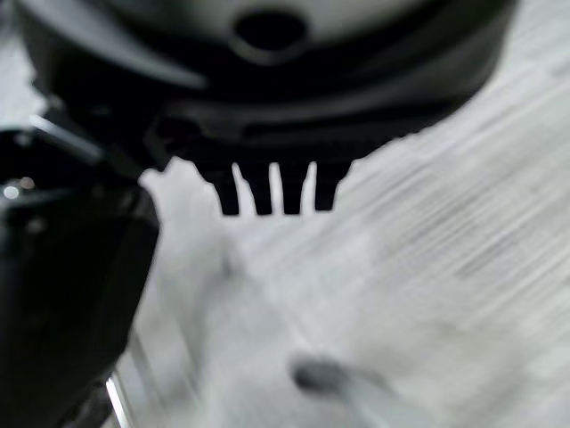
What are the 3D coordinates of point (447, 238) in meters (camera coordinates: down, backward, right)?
(0.033, -0.561, 0.341)

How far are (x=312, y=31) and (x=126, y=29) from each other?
0.110 feet

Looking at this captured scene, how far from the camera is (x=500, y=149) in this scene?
58.1 centimetres

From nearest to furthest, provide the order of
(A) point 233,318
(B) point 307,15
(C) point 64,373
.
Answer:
(B) point 307,15, (C) point 64,373, (A) point 233,318

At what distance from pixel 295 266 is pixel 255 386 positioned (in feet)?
0.905

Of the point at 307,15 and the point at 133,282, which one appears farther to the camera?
the point at 133,282

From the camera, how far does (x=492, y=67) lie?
64 millimetres

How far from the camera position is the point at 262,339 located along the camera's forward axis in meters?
0.615

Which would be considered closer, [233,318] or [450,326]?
[450,326]

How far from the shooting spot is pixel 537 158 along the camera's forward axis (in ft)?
1.819

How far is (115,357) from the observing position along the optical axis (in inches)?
3.50

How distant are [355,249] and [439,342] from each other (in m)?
0.236

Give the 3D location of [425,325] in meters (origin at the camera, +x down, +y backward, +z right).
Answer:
(0.201, -0.529, 0.278)

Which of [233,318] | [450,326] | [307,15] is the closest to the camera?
[307,15]

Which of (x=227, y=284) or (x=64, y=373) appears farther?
(x=227, y=284)

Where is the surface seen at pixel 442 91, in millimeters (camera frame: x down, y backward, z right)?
(-29, -60, 35)

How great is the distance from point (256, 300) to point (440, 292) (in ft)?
1.296

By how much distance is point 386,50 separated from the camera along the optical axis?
0.052m

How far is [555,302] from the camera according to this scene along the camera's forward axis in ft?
1.564

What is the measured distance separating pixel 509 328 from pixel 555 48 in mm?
643

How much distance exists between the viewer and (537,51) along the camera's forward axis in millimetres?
613

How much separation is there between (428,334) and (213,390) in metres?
0.481

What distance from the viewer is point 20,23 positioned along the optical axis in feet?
0.168
